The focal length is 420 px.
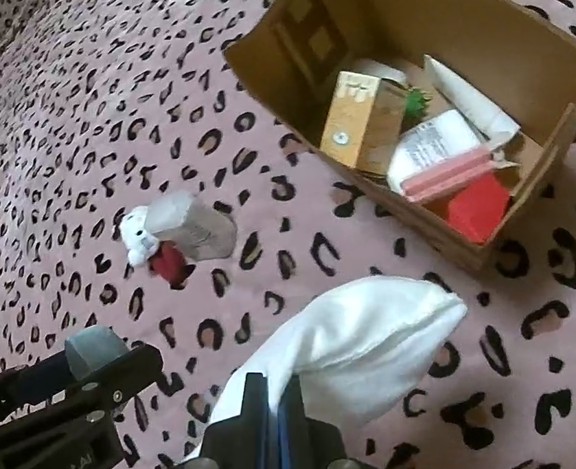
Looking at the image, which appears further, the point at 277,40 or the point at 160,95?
the point at 160,95

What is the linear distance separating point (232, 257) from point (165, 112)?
26.9 centimetres

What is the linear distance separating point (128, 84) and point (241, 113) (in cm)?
29.9

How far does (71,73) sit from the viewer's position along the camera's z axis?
0.815m

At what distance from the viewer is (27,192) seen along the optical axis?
2.421 feet

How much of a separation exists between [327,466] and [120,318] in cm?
46.8

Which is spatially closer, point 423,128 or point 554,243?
point 554,243

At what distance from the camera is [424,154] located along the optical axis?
35.0cm

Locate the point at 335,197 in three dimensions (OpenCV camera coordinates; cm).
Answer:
(4.5, -3.5, 40.4)

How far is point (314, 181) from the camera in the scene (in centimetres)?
41.8

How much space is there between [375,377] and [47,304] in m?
0.610

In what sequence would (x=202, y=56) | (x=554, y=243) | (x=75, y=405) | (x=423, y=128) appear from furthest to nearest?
(x=202, y=56)
(x=423, y=128)
(x=554, y=243)
(x=75, y=405)

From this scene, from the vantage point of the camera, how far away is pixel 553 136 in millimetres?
183

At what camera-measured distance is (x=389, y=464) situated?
0.314 meters

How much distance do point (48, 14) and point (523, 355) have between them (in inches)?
58.49

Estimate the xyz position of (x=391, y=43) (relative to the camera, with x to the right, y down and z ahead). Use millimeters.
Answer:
(108, -199, 397)

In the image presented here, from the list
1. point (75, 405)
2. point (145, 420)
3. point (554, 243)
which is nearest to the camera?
point (75, 405)

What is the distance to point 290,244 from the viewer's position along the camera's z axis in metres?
0.412

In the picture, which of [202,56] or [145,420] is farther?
[202,56]

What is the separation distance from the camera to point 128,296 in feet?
1.626

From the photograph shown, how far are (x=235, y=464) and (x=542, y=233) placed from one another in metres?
0.334

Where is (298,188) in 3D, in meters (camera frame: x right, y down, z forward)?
(0.010, -0.047, 0.423)

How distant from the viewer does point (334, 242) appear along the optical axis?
15.41 inches
